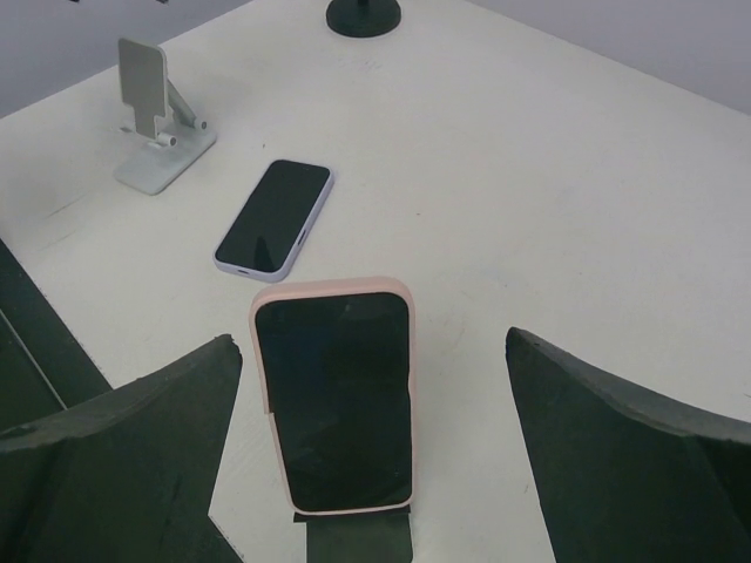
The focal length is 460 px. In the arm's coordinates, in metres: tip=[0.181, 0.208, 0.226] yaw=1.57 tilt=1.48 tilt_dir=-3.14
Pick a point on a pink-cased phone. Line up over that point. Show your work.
Pink-cased phone: at (337, 393)
Spot straight below the gripper: (378, 436)
Offset right in the image ≈ -0.020 m
Offset up in the image ≈ 0.014 m
Image right, in the arm's axes = (cos(yaw), sin(yaw)) = (cos(1.57), sin(1.57)) = (0.001, 1.000)
Image up, in the arm's axes = (-sin(yaw), cos(yaw)) = (-1.000, 0.001)
Move = offset right · image right + offset up · image up = -0.020 · (0.001, 1.000) + 0.014 · (-1.000, 0.001) = (-0.014, -0.020) m
Target = tip + move = (0.181, 0.208) + (-0.014, -0.020) = (0.167, 0.188) m
Distance to move = √((-0.014)² + (-0.020)²) = 0.024 m
Lined up before the move (within 0.02 m)? 0.024 ≥ 0.02, so no
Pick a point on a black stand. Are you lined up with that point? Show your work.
Black stand: at (351, 538)
Spot straight below the gripper: (378, 436)
Offset right in the image ≈ -0.020 m
Offset up in the image ≈ -0.037 m
Image right, in the arm's axes = (cos(yaw), sin(yaw)) = (cos(1.57), sin(1.57)) = (0.001, 1.000)
Image up, in the arm's axes = (-sin(yaw), cos(yaw)) = (-1.000, 0.001)
Move = offset right · image right + offset up · image up = -0.020 · (0.001, 1.000) + (-0.037) · (-1.000, 0.001) = (0.037, -0.020) m
Target = tip + move = (0.181, 0.208) + (0.037, -0.020) = (0.218, 0.188) m
Distance to move = √(0.037² + (-0.020)²) = 0.042 m
Lined up (within 0.02 m)? 0.042 ≥ 0.02, so no
